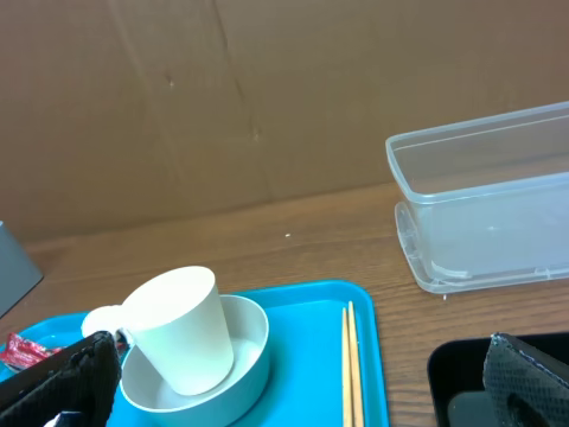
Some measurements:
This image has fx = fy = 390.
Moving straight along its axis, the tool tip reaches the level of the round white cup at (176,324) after 14 centimetres.
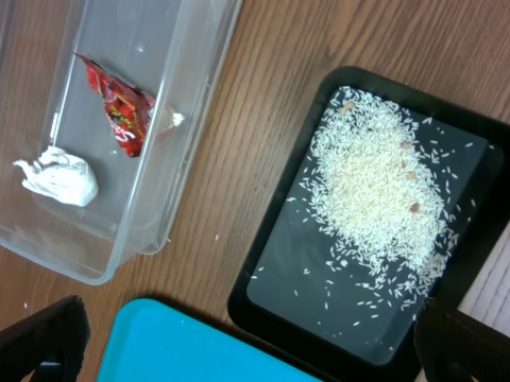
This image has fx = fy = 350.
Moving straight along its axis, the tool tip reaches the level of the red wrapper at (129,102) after 28 centimetres.
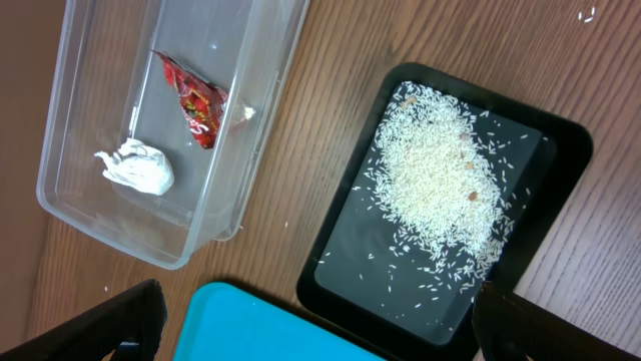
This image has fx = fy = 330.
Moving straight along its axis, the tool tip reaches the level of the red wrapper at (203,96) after 28 centimetres.
